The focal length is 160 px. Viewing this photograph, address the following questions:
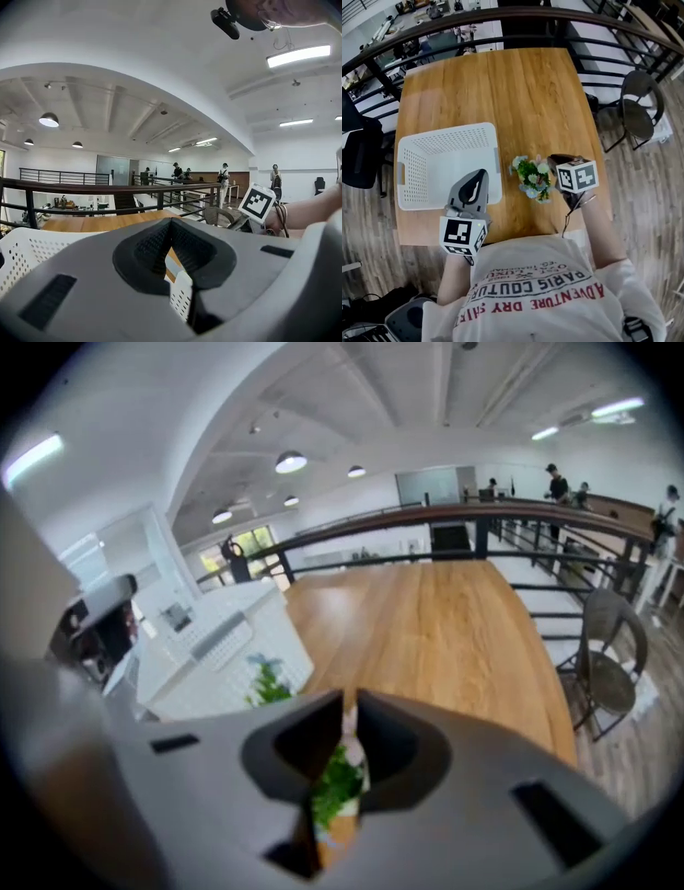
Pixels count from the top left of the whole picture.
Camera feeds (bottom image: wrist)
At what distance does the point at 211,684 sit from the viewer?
0.170 metres

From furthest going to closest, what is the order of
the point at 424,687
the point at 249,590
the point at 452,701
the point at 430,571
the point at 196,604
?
the point at 430,571
the point at 196,604
the point at 249,590
the point at 424,687
the point at 452,701

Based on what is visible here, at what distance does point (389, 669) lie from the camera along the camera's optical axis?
0.313 m

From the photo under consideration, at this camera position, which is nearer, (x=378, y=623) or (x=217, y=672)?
(x=217, y=672)

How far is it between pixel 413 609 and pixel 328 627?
0.838ft

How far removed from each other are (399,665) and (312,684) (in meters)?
0.187

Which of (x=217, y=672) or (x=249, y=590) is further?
(x=249, y=590)

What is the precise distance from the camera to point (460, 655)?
279 mm

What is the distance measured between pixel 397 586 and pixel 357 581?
19.3cm

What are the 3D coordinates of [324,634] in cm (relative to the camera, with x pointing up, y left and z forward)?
(-5.3, 5.1, 47.3)

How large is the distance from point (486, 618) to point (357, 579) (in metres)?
0.524

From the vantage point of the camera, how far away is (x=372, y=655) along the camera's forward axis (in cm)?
35.7

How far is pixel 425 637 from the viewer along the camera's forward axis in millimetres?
346

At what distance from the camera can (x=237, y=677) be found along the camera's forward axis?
0.660 ft

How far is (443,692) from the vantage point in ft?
0.779

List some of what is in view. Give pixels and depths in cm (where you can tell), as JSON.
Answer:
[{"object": "flowers", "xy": [339, 778]}, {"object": "basket", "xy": [214, 643], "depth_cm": 17.1}]

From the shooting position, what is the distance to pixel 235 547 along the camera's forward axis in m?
1.080

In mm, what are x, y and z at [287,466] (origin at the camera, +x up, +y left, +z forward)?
(2522, 959, 2094)
